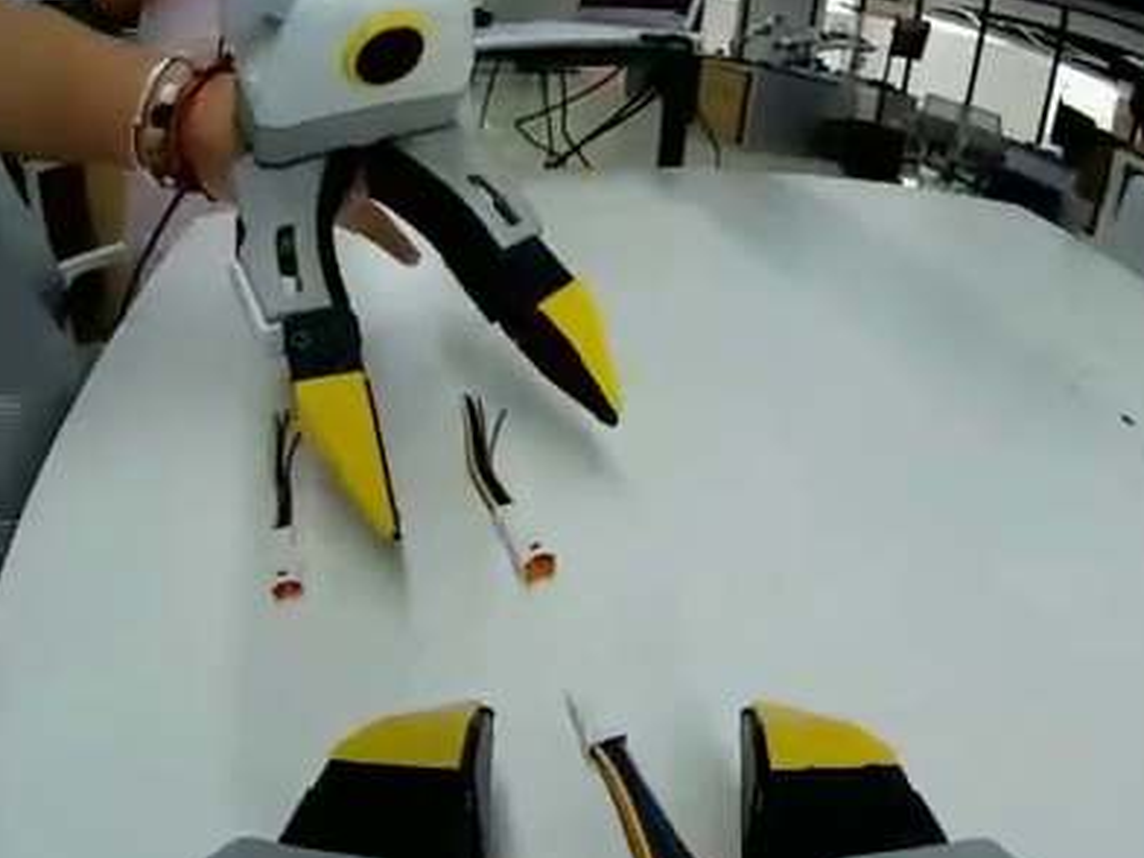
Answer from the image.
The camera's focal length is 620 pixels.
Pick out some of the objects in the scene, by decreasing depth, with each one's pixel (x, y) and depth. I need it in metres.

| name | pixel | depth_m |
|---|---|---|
| gray mesh chair | [935, 121] | 4.233 |
| small white wire connector | [532, 561] | 0.185 |
| small white wire connector | [287, 561] | 0.178 |
| multicolored wire bundle | [287, 579] | 0.168 |

